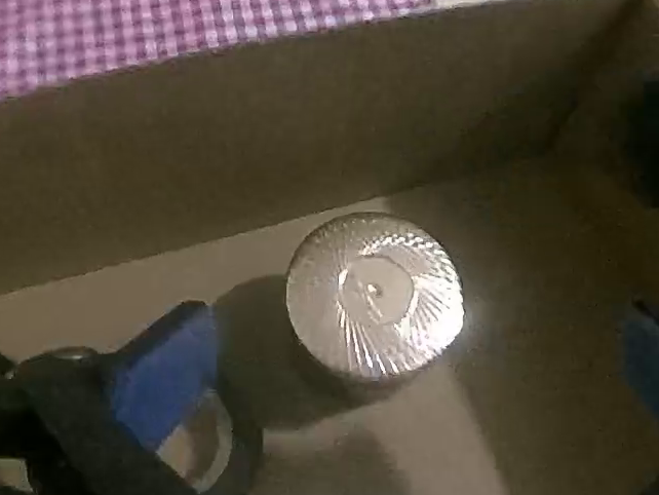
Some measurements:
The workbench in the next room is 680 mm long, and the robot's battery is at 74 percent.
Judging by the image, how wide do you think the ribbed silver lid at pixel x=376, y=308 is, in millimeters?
It's about 57 mm across.
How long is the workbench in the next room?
680 mm
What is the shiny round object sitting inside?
A cardboard box
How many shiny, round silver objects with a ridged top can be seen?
One
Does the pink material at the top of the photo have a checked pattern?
Yes, it has a checked pattern.
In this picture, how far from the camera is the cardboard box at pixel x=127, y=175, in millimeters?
Estimated at 229 mm.
